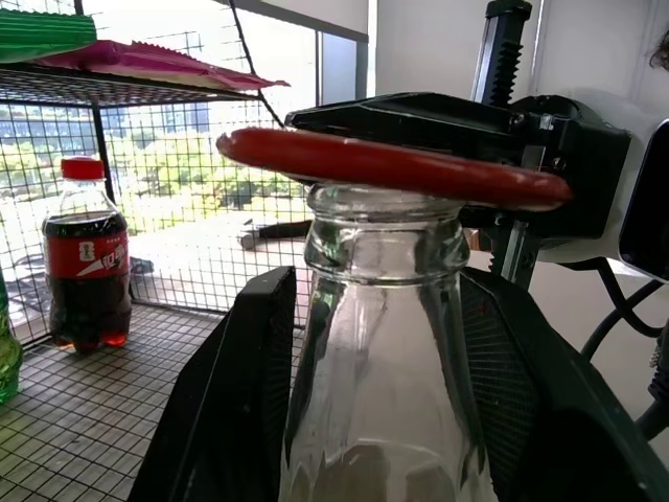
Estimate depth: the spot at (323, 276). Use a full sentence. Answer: Looking through the camera, the spot at (323, 276) is about 8.4 centimetres away.
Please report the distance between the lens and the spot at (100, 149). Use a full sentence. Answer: The spot at (100, 149) sits 39.9 centimetres from the camera.
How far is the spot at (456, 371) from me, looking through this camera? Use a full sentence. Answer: From the viewpoint of this photo, the spot at (456, 371) is 8.1 centimetres away.
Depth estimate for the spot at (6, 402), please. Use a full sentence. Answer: Along the camera's viewing axis, the spot at (6, 402) is 28.9 centimetres out.
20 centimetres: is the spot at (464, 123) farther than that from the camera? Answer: No.
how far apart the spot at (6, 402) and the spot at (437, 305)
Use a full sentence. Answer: distance from the spot at (6, 402) to the spot at (437, 305) is roughly 34.2 centimetres
